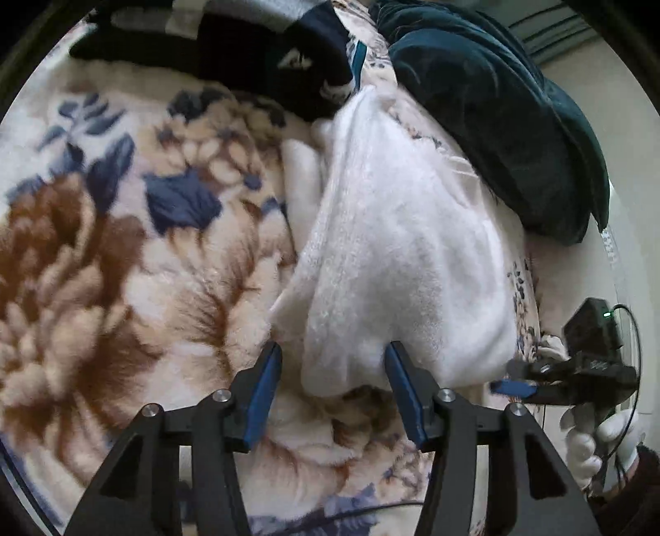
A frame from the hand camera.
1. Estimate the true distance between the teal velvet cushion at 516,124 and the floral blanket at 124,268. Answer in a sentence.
The teal velvet cushion at 516,124 and the floral blanket at 124,268 are 66 cm apart.
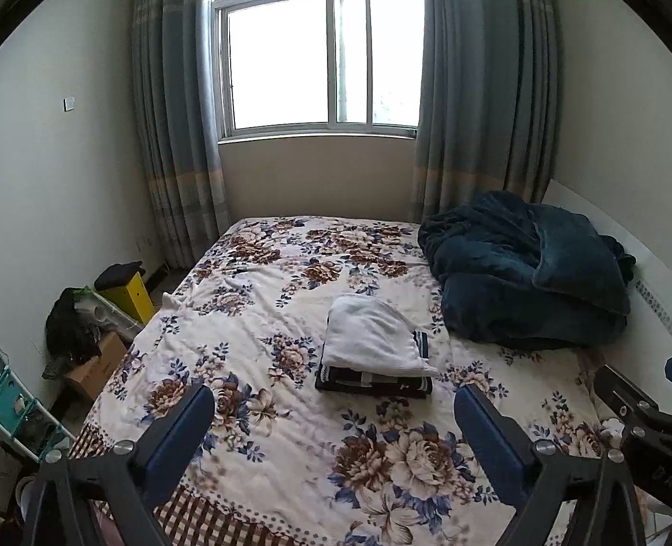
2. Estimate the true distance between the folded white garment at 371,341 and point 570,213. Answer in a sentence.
The folded white garment at 371,341 and point 570,213 are 110 cm apart.
